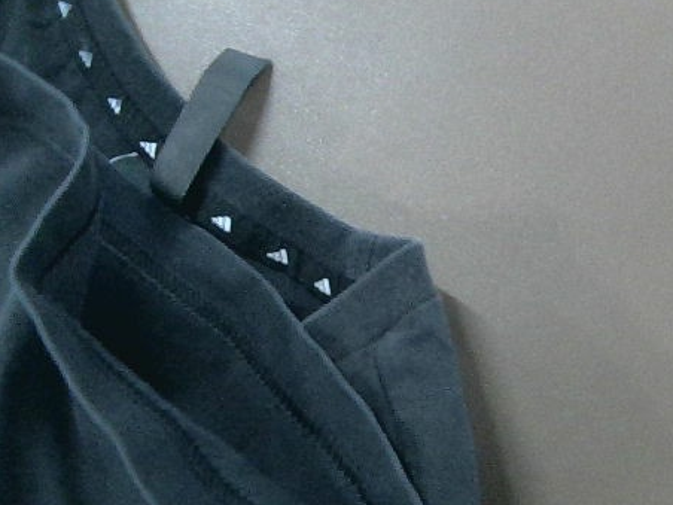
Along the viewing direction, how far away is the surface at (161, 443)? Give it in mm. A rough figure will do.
184
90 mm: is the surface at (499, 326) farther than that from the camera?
yes
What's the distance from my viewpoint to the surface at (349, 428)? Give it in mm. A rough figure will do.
183
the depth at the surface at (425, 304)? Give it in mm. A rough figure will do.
191
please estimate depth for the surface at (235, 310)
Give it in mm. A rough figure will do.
200
